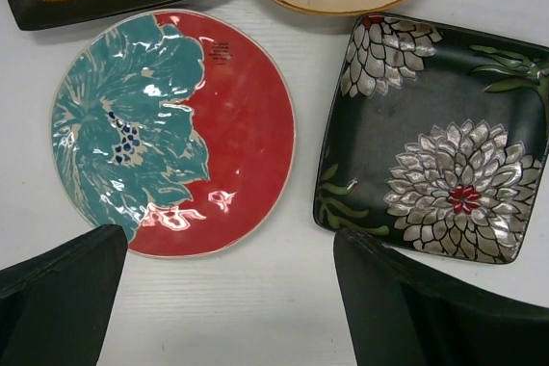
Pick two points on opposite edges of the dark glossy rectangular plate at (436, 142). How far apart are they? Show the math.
Actual size ≈ 19.3 cm
Edge pixels: (412, 249), (463, 29)
Apparent size = √((463 − 412)² + (249 − 29)²) = 226 px
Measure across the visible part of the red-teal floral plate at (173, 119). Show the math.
Actual size ≈ 21.1 cm
Edge pixels: (72, 64), (276, 202)
Apparent size = √((276 − 72)² + (202 − 64)²) = 246 px
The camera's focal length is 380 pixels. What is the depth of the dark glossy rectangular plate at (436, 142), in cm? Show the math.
Depth = focal length × actual size ÷ apparent size = 380 × 19.3 ÷ 226 = 32.5 cm
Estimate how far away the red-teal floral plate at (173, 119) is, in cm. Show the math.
Depth = focal length × actual size ÷ apparent size = 380 × 21.1 ÷ 246 = 32.6 cm
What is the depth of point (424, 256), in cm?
35.5
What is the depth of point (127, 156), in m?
0.34
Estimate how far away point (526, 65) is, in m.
0.32
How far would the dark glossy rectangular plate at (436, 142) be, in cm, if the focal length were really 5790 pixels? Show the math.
Depth = focal length × actual size ÷ apparent size = 5790 × 19.3 ÷ 226 = 494.5 cm
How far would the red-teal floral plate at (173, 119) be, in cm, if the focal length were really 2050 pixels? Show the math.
Depth = focal length × actual size ÷ apparent size = 2050 × 21.1 ÷ 246 = 175.8 cm
